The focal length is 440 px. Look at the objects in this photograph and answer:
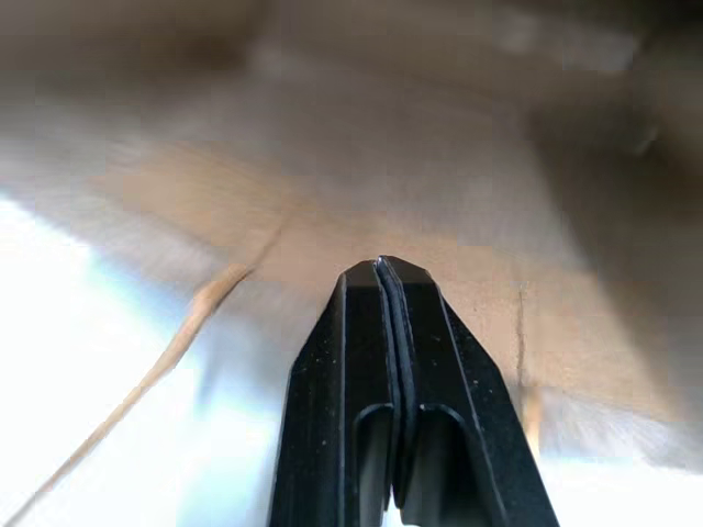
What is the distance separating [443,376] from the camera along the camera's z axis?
6.3cm

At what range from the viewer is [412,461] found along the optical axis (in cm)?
6.2

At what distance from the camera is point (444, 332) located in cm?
6.7

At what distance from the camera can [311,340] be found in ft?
0.224

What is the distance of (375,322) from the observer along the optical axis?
68mm

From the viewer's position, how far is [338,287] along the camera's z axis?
8.0 centimetres

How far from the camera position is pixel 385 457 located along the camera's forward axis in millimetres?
61

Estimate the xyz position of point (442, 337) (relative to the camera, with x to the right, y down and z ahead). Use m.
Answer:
(0.015, 0.011, 0.066)

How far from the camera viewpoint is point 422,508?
0.202 ft

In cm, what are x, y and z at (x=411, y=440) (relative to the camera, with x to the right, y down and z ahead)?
(0.9, 2.6, 6.2)

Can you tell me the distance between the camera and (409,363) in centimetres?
6.3

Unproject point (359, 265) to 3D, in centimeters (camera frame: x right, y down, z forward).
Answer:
(0.3, 0.0, 8.9)
